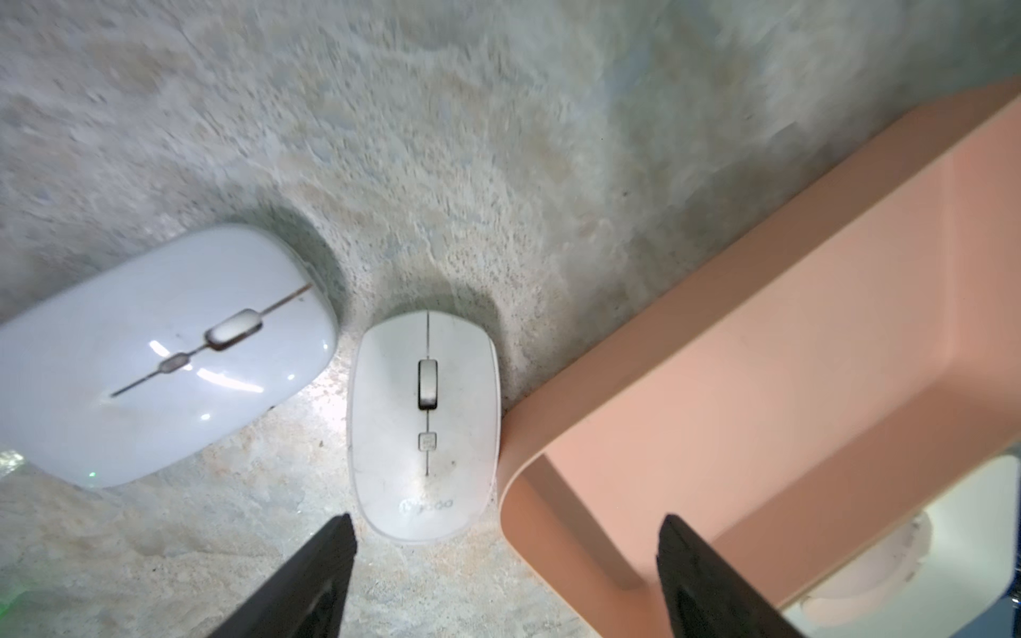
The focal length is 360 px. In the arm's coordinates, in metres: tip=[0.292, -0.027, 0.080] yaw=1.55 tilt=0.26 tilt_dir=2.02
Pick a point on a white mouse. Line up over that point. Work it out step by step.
White mouse: pixel (423, 404)
Where the gripper would land: (474, 417)
Offset right in the image ≈ -0.019 m
Offset up in the image ≈ 0.006 m
Image right, in the arm's axes = (cos(yaw), sin(yaw)) = (cos(1.55), sin(1.55)) = (0.021, 1.000)
Image up, in the arm's axes = (-sin(yaw), cos(yaw)) = (-1.000, 0.021)
Move = offset right · image right + offset up · image up = -0.019 · (0.021, 1.000) + 0.006 · (-1.000, 0.021) = (-0.006, -0.019) m
Goal = tip + move = (0.292, -0.027) + (-0.006, -0.019) = (0.286, -0.046) m
Length of the move = √((-0.006)² + (-0.019)²) = 0.01992 m
Lined up before the move (within 0.02 m)? 0.01992 < 0.02, so yes
